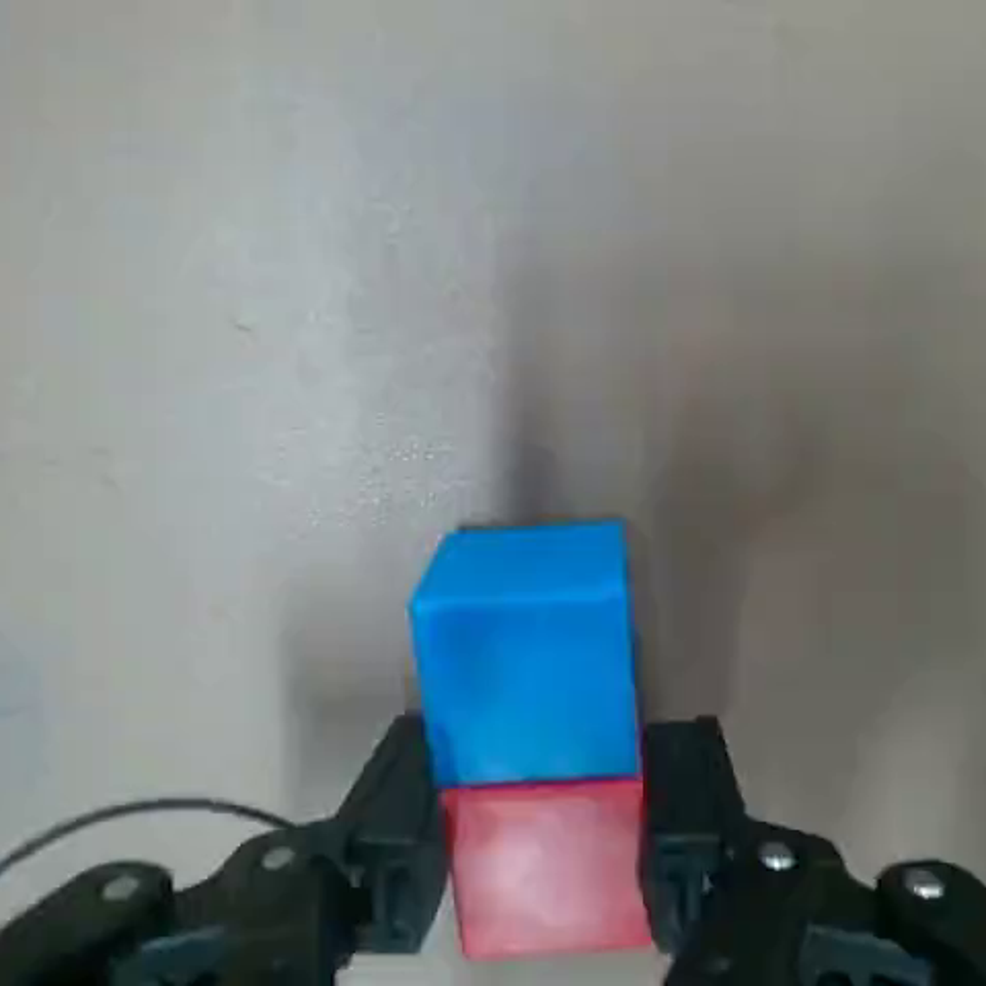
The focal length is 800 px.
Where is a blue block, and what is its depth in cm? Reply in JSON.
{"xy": [522, 631], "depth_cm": 12.4}
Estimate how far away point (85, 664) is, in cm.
16.1
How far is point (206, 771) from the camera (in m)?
0.166
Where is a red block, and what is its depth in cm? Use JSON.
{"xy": [545, 853], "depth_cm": 12.6}
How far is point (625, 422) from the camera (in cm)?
15.9
